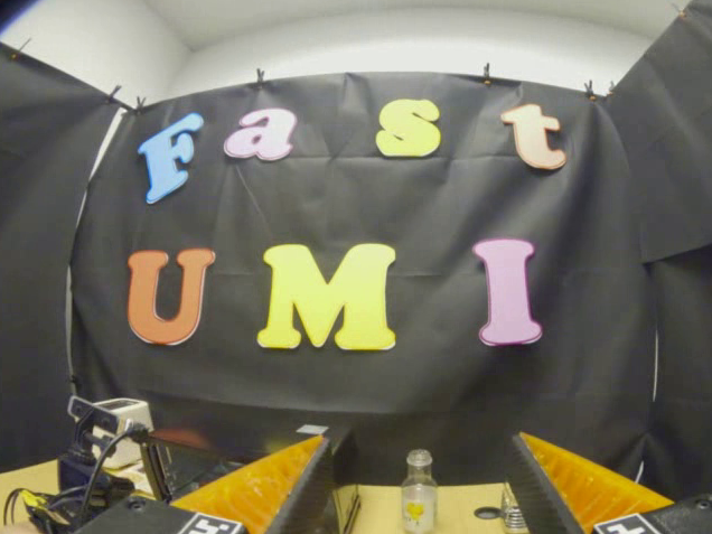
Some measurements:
Which is farther away in this picture, the spot at 387,296 or the bottle located at 419,494?
=> The spot at 387,296.
What is the depth value of the spot at 480,71? Round it.
=> 42 inches.
How far are the bottle located at 419,494 and the spot at 480,71 from each other? Round it.
=> 56 inches.
Can you tell how far the spot at 345,256 is from the camera? Round it.
=> 37 inches.
I'd like to know the distance between the spot at 387,296 and the spot at 355,390. Round it.
=> 11 inches.
how far away is the spot at 241,275 from the camera in this shot
Round it.
=> 37 inches.
What depth does the camera see the spot at 446,184 at? Round it.
=> 38 inches.
Find the distance between the spot at 355,390 and the camera. Round it.
=> 33 inches.
